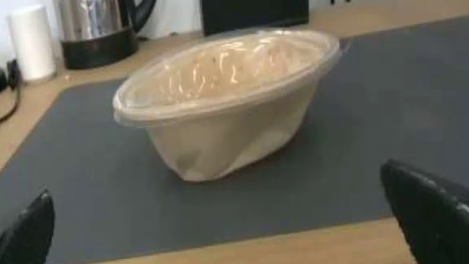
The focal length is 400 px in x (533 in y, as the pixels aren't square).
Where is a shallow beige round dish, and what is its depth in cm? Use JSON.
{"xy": [221, 102], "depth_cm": 27.8}
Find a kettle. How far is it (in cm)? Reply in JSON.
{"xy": [99, 15], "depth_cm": 70.9}
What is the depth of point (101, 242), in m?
0.30
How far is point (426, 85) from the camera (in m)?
0.43
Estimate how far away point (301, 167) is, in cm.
33.4
